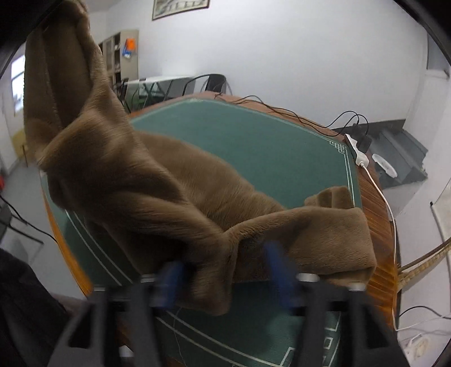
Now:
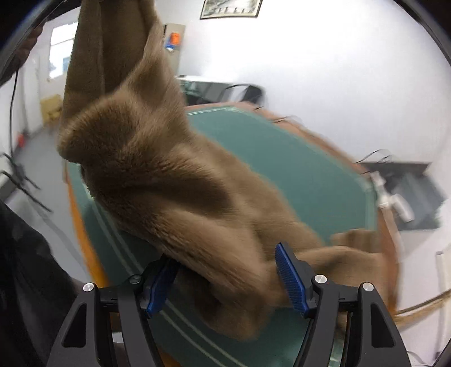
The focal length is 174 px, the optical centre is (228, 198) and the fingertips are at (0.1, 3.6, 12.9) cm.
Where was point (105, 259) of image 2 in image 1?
[89, 264]
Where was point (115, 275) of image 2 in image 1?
[99, 277]
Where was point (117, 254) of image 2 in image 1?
[98, 258]
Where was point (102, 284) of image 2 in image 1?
[90, 288]
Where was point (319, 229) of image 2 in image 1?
[290, 196]
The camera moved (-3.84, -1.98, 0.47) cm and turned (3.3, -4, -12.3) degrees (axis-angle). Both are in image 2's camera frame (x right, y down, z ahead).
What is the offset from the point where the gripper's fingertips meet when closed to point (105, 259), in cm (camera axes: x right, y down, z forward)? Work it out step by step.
Match in image 1: (89, 264)
Lens distortion: too large to triangulate
Estimated depth ≈ 18.4 cm
Right of the camera ≈ -16.8 cm
Down from the camera ≈ 8.3 cm
From the fingertips = (right, down, depth) − fingertips = (-16.8, 8.3, 18.4) − (0.1, 3.6, 12.9) = (-16.9, 4.7, 5.5) cm
Between the fingers? no
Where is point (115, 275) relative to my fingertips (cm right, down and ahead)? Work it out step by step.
Match in image 1: (99, 277)
Lens distortion: too large to triangulate
Estimated depth ≈ 17.4 cm
Right of the camera ≈ -14.5 cm
Down from the camera ≈ 10.0 cm
From the fingertips = (right, down, depth) − fingertips = (-14.5, 10.0, 17.4) − (0.1, 3.6, 12.9) = (-14.6, 6.4, 4.5) cm
Between the fingers? no
